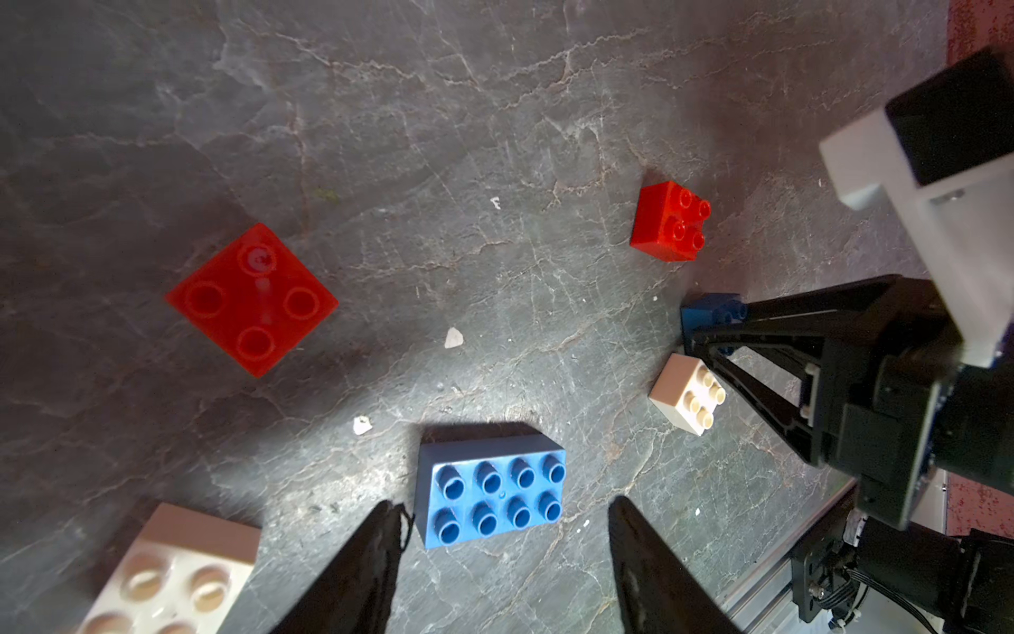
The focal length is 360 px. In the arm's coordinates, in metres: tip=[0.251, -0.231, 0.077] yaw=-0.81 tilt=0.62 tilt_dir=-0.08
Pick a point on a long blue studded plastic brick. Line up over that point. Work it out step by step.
Long blue studded plastic brick: at (491, 483)
Spot straight below the gripper: (432, 430)
Error right in the image ≈ 0.019 m
Error up in the image ≈ -0.017 m
Image right, in the arm's axes = (cos(yaw), sin(yaw)) = (cos(-0.81), sin(-0.81)) = (0.689, -0.724)
Image up, in the arm's axes = (-sin(yaw), cos(yaw)) = (0.724, 0.689)
Move = error right · image right + error up · image up = 0.019 · (0.689, -0.724) + (-0.017) · (0.724, 0.689) = (0.001, -0.025) m
Goal = tip + move = (0.251, -0.231) + (0.001, -0.025) = (0.252, -0.256) m
Distance to move = √(0.001² + (-0.025)²) = 0.025 m
Lined up already (within 0.02 m)? 0.025 ≥ 0.02, so no
